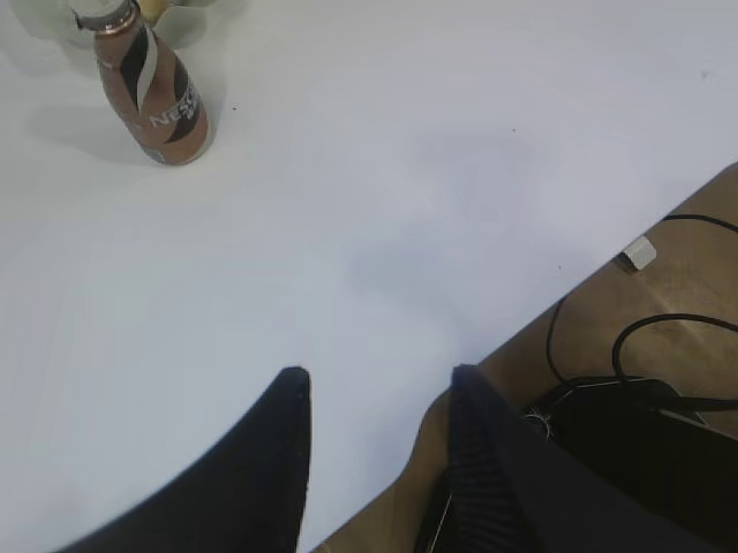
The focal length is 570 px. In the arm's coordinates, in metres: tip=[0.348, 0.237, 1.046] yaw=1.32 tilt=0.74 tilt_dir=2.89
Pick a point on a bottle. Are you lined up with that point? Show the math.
Bottle: at (152, 95)
Going straight down, the gripper lands at: (374, 456)
Offset right in the picture ≈ -0.150 m
Offset up in the picture ≈ 0.225 m
Picture right, in the arm's axes = (cos(yaw), sin(yaw)) = (cos(1.32), sin(1.32)) = (0.248, 0.969)
Picture up, in the arm's axes = (-sin(yaw), cos(yaw)) = (-0.969, 0.248)
Move = offset right × picture right + offset up × picture up = -0.150 × (0.248, 0.969) + 0.225 × (-0.969, 0.248) = (-0.255, -0.090) m
Target = tip + move = (0.348, 0.237) + (-0.255, -0.090) = (0.093, 0.147) m
Distance to move = √((-0.255)² + (-0.090)²) = 0.270 m
Lined up (within 0.02 m)? 0.270 ≥ 0.02, so no
